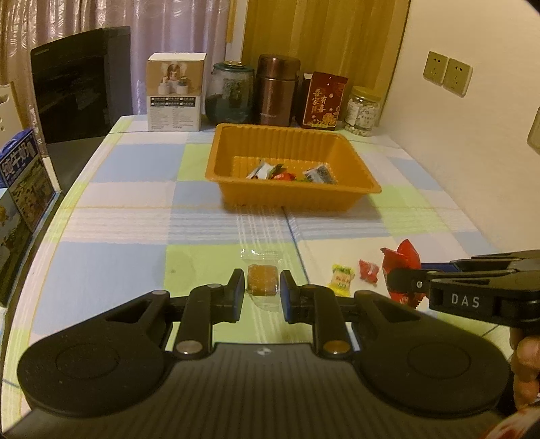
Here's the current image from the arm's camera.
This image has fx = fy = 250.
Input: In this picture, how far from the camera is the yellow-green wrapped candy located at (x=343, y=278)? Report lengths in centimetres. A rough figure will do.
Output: Somewhere near 30 centimetres.
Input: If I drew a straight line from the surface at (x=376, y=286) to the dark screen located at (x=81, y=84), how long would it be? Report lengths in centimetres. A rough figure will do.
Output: ~94 centimetres
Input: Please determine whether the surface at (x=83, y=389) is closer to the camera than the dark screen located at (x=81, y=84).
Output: Yes
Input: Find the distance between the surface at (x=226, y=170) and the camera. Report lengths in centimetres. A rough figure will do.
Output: 45 centimetres.
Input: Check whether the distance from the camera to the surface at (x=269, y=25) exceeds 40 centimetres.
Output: Yes
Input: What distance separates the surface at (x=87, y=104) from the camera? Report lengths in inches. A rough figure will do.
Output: Looks like 25 inches.
